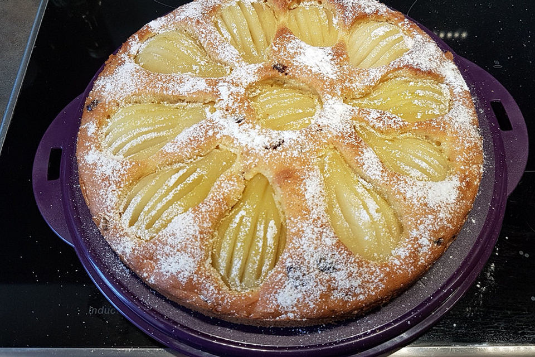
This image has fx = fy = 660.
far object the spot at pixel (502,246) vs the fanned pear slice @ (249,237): the spot at pixel (502,246)
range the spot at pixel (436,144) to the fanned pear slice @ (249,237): 5.9 in
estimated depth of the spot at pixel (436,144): 18.0 in
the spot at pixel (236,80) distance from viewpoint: 18.4 in
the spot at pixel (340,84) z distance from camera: 18.4 in
